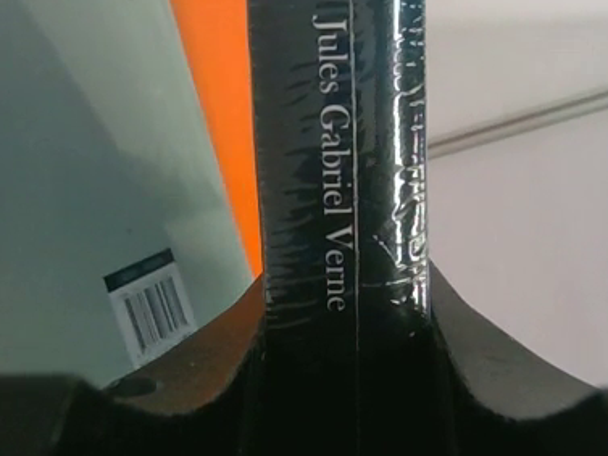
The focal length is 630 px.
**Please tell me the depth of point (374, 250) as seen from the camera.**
9.3 centimeters

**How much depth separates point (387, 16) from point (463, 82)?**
74.6 centimeters

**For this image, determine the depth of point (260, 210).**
9.5 centimeters

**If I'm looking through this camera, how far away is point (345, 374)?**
9.5 centimeters

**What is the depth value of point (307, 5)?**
8.7 centimeters

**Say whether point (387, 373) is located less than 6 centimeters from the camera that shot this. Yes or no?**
No

